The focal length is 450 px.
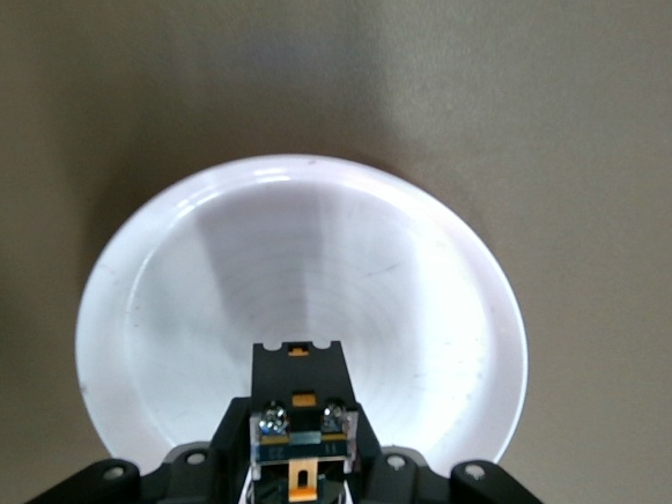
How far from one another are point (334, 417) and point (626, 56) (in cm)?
16.6

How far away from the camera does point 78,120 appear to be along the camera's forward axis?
176 millimetres

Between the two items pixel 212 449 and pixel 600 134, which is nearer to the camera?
pixel 212 449

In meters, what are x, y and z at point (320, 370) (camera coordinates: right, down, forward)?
(-0.005, 0.038, 0.144)

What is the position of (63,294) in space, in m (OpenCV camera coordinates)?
(-0.122, 0.019, 0.197)

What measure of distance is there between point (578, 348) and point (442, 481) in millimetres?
123

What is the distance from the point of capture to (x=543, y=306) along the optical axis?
194 mm

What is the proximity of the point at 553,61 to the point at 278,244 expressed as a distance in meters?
0.126

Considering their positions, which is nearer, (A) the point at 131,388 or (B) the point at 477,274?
(B) the point at 477,274

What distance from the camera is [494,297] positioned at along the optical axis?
179 millimetres

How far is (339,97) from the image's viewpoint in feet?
0.565

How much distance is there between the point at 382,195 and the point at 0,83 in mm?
155

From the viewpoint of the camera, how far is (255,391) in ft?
0.430

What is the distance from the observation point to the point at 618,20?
0.537 feet

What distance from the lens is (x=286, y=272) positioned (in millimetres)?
189

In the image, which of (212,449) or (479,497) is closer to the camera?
(479,497)

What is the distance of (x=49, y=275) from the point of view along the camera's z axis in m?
0.194
